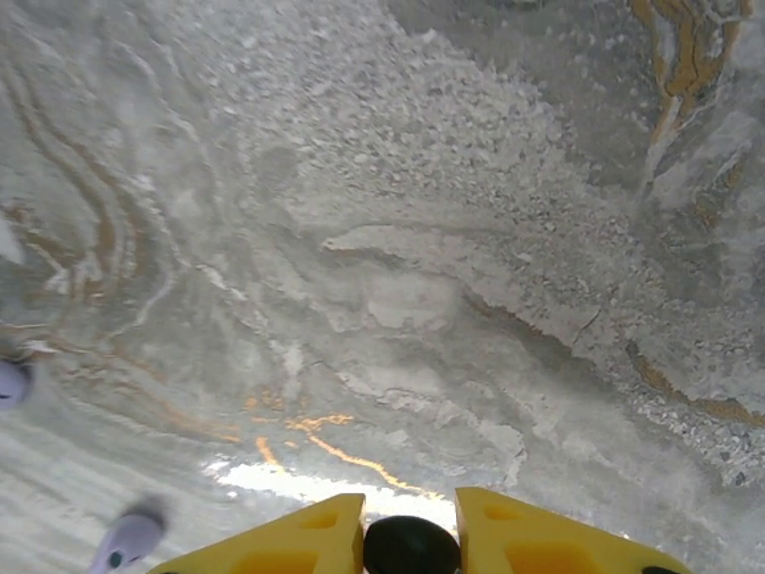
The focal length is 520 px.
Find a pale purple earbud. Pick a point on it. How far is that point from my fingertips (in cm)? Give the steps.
Where the fingertips would meet: pixel (410, 514), depth ≈ 9.3 cm
Pale purple earbud: pixel (3, 381), depth ≈ 15.7 cm
Forward = object depth - fingertip depth = 15.7 - 9.3 = 6.4 cm
Right of the fingertips ≈ -12.4 cm
Down from the fingertips ≈ -1.6 cm
Distance = √(forward² + right² + down²) = √(6.4² + (-12.4)² + (-1.6)²) = 14.0 cm
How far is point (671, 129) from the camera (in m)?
0.117
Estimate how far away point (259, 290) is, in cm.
14.3
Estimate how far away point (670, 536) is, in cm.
13.0
